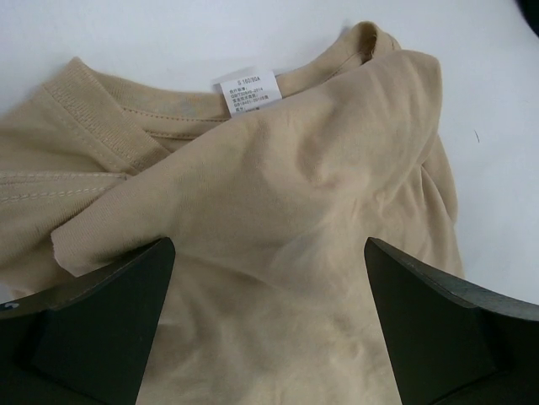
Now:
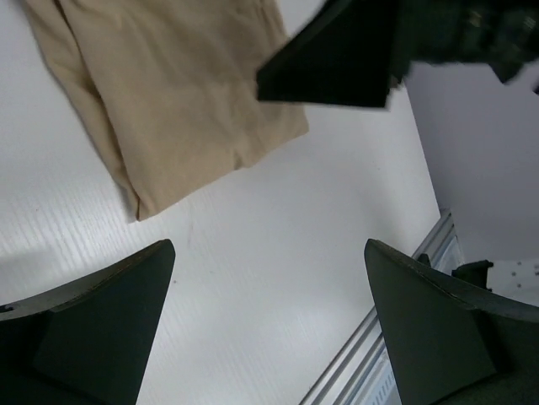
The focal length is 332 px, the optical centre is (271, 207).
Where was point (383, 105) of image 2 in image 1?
moved
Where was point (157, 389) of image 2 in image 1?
out of view
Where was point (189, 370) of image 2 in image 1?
out of view
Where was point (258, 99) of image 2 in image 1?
moved
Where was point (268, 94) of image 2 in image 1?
moved
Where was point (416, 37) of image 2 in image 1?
out of view
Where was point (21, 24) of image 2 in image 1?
hidden
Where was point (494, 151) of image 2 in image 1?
out of view
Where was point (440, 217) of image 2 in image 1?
out of view
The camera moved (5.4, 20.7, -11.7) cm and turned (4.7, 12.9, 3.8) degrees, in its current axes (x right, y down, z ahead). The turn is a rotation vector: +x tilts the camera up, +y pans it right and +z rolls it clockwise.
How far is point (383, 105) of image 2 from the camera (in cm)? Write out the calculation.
Same point in image 1: it moved, so can't triangulate
Depth ≈ 19.9 cm
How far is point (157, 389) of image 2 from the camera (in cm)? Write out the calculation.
Same point in image 1: out of view, so can't triangulate
Depth ≈ 26.3 cm
